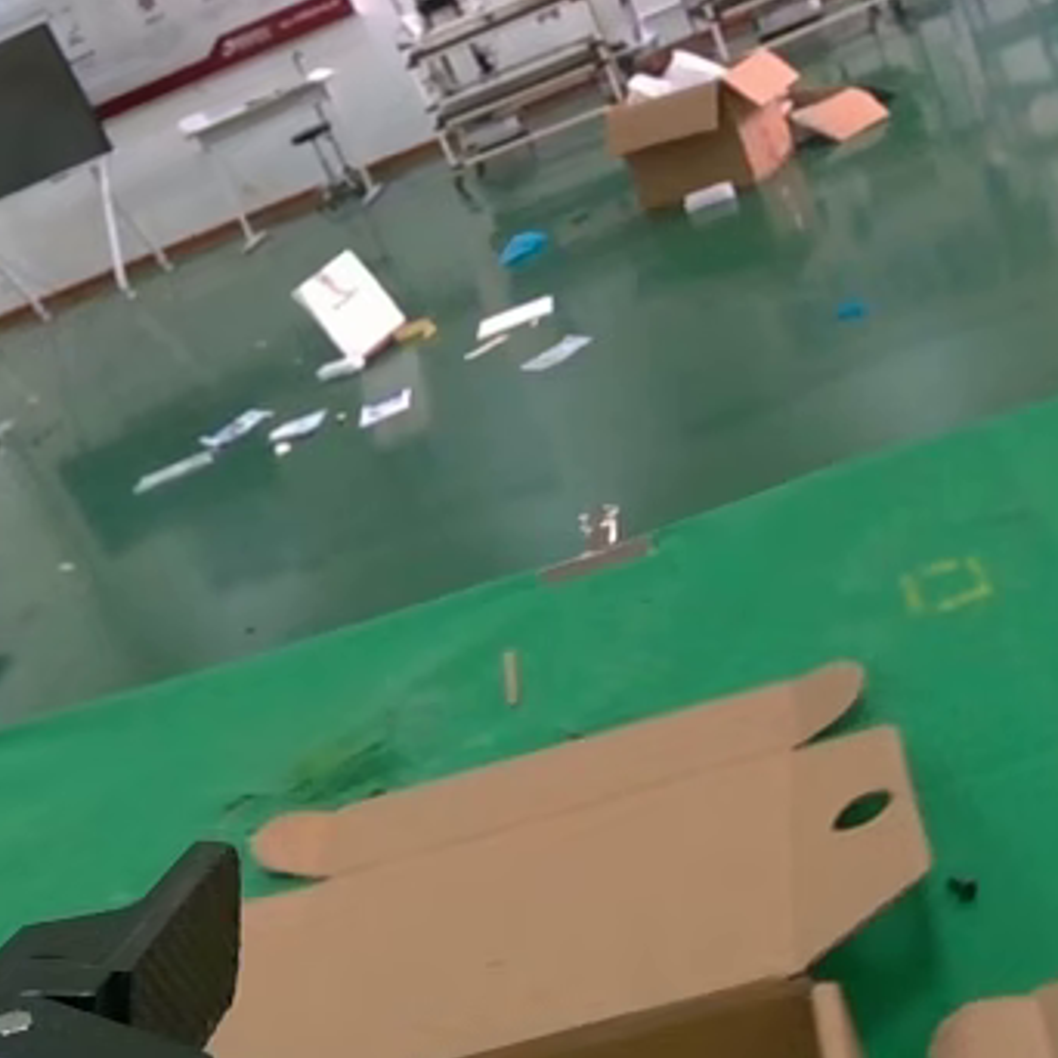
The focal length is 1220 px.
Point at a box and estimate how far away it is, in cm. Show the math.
Position in the image: (709, 134)
Endpoints: (629, 166), (788, 105)
Span in pixels = sqrt((788 - 629)**2 + (166 - 105)**2) = 170 px
Real span ~ 63.4 cm
Distance = focal length * real span / span in pixels = 1220 * 63.4 / 170 = 455.0 cm
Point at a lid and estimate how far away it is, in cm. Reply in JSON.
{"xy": [709, 880], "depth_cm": 44.6}
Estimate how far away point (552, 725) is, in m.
0.62
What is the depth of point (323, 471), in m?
3.53
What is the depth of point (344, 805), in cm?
61.7
